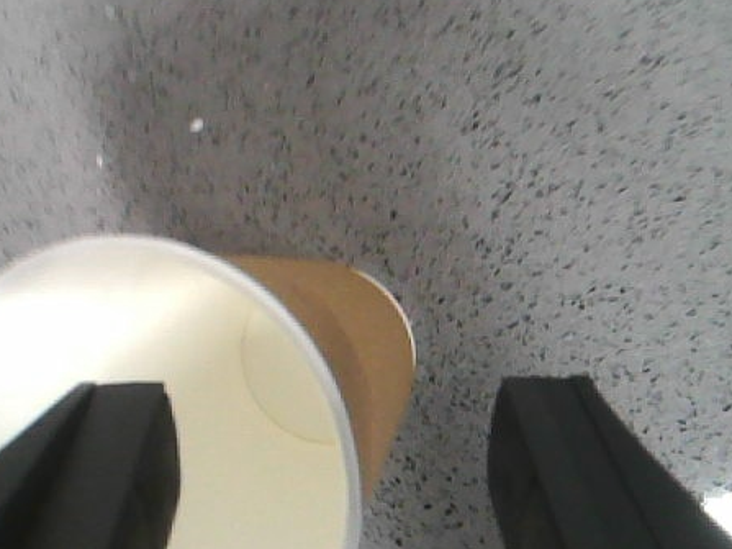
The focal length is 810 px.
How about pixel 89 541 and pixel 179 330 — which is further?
pixel 179 330

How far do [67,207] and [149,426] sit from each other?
22.5 cm

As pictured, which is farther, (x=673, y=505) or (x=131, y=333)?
(x=131, y=333)

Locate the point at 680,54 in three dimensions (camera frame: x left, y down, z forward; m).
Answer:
(-0.093, -0.065, 0.243)

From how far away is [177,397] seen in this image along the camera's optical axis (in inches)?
8.28

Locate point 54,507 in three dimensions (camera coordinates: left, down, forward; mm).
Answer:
(32, 24, 83)

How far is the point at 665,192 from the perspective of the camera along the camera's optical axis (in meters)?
0.247

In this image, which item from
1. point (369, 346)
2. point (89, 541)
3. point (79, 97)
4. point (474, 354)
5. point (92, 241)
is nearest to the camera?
point (89, 541)

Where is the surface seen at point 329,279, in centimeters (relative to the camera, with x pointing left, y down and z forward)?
(1.0, 0.1, 21.5)

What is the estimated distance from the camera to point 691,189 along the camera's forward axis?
0.805 ft

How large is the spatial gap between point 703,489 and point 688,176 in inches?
3.67

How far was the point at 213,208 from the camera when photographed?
0.935 feet

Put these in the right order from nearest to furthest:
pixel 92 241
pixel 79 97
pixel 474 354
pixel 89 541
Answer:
pixel 89 541
pixel 92 241
pixel 474 354
pixel 79 97

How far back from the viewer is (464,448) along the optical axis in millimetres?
267

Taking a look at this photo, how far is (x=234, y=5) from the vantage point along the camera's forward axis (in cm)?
27.8

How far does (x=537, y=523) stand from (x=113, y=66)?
9.93 inches

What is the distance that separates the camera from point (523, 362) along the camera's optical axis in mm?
261

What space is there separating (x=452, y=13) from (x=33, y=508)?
216 mm

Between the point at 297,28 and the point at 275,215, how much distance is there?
0.065 meters

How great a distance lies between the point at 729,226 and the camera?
244 millimetres

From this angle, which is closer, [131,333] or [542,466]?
[542,466]

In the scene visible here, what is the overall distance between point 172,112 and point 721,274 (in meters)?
0.188

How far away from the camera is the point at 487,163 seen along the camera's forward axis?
0.259 metres
